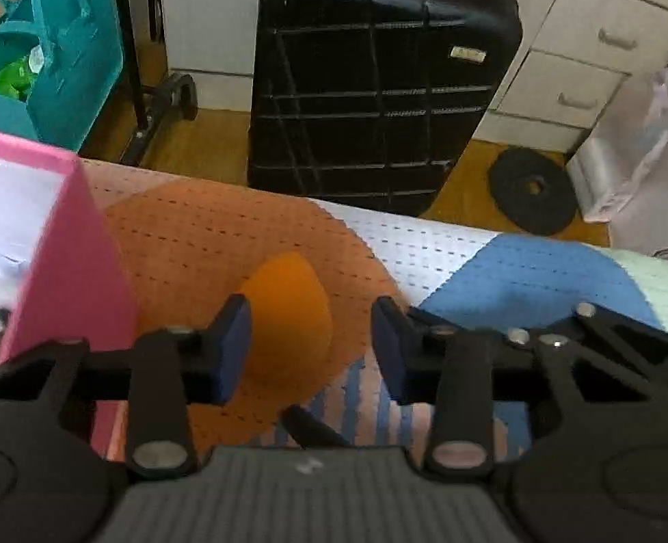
how far away is the teal bag seen at column 48, row 61 from the camera in this shot
roughly 613 millimetres
depth from camera for the black suitcase seen at column 383, row 68
roughly 645 millimetres
Is the pink box seen at column 75, row 286 nearer than 88 millimetres to the camera or not? (yes/no)
no
Tell me the distance from the camera to point column 349, row 163.
roughly 832 millimetres
Which is at a greater distance from the camera, point column 209, row 441 or the patterned mat seen at column 526, row 273?
the patterned mat seen at column 526, row 273
Relative to point column 150, row 367, how far back does point column 295, row 321 sit?
roughly 101 millimetres
Distance of the black suitcase seen at column 383, row 68 relative to the teal bag seen at column 48, row 61?
roughly 490 millimetres
Compared with point column 143, row 239, is point column 85, row 295 closer to the camera? (yes/no)
yes
